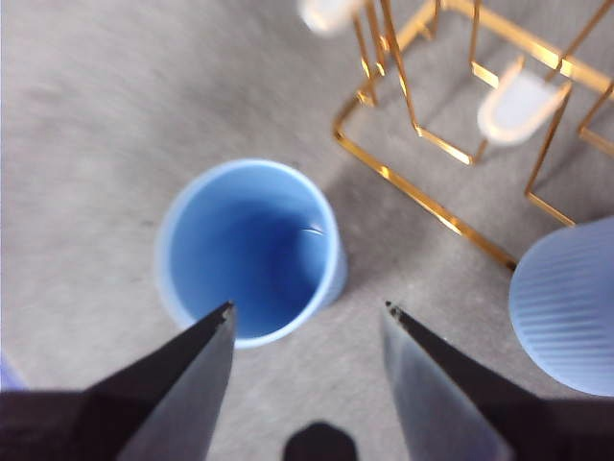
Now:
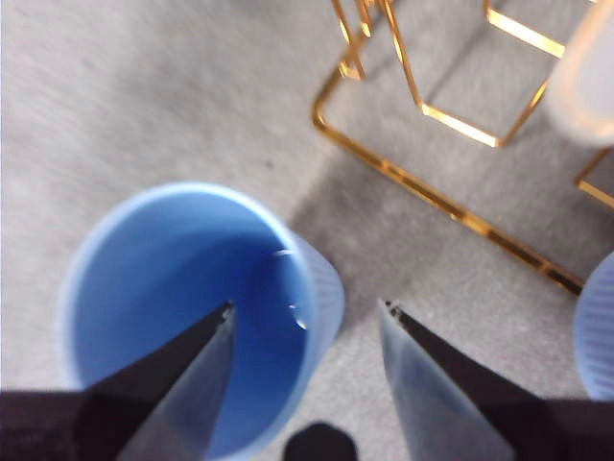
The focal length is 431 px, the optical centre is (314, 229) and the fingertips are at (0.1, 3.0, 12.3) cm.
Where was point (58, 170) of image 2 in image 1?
[124, 155]
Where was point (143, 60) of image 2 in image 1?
[204, 75]
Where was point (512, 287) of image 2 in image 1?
[474, 269]
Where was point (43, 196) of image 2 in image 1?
[110, 174]
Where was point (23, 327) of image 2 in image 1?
[82, 279]
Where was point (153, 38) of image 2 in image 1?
[213, 59]
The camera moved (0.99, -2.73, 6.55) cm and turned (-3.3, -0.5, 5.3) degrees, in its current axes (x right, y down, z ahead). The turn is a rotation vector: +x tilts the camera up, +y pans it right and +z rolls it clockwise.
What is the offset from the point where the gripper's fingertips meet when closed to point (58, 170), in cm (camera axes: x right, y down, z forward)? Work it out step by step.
Same point in image 1: (124, 155)
Lens distortion: small
With the camera's turn undone = (124, 155) rotated by (3.3, 0.5, -5.3) degrees = (119, 147)
Disparity in x = 119 - 58 = 61 px
Pixels from centre = 119 - 314 = -195 px
Depth = (focal length * move right - pixels from centre * move ahead) / disparity = (431 * 0.99 - (-195) * 6.55) / 61 = (426.69 - (-1277.25)) / 61 = 1703.94 / 61 = 27.9 cm
Right of the camera = (x - centre x) * depth / focal length = (58 - 314) * 27.9 / 431 = -16.6 cm
Down from the camera = (y - centre y) * depth / focal length = (170 - 229) * 27.9 / 431 = -3.8 cm
From the fingertips = (right, down, depth) - fingertips = (-16.6, -3.8, 27.9) - (0.1, 3.0, 12.3) = (-16.7, -6.8, 15.6) cm
Between the fingers? no
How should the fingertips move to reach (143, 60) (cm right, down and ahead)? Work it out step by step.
Same point in image 1: (204, 75)
Lens distortion: small
With the camera's turn undone = (204, 75) rotated by (3.3, 0.5, -5.3) degrees = (190, 58)
Disparity in x = 190 - 143 = 47 px
Pixels from centre = 190 - 314 = -124 px
Depth = (focal length * move right - pixels from centre * move ahead) / disparity = (431 * 0.99 - (-124) * 6.55) / 47 = (426.69 - (-812.2)) / 47 = 1238.89 / 47 = 26.4 cm
Right of the camera = (x - centre x) * depth / focal length = (143 - 314) * 26.4 / 431 = -10.5 cm
Down from the camera = (y - centre y) * depth / focal length = (60 - 229) * 26.4 / 431 = -10.4 cm
From the fingertips = (right, down, depth) - fingertips = (-10.5, -10.4, 26.4) - (0.1, 3.0, 12.3) = (-10.6, -13.4, 14.1) cm
Between the fingers? no
